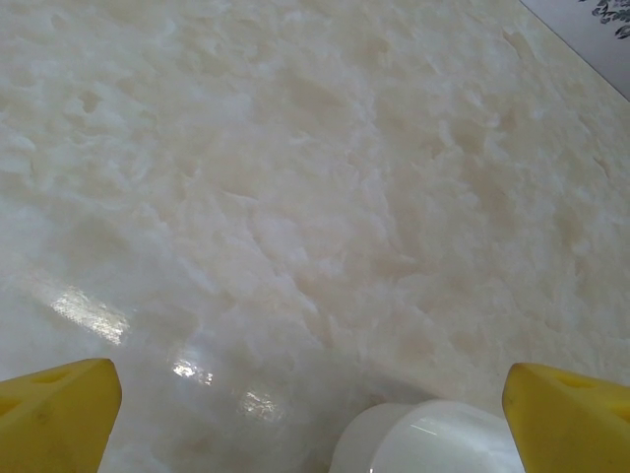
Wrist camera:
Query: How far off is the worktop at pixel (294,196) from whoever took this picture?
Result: 0.269 m
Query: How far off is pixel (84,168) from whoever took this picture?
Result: 0.225 m
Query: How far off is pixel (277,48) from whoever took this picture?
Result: 0.291 m
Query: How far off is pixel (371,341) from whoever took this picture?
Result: 0.266 m
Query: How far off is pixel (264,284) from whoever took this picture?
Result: 0.248 m
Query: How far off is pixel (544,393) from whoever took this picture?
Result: 0.080 m
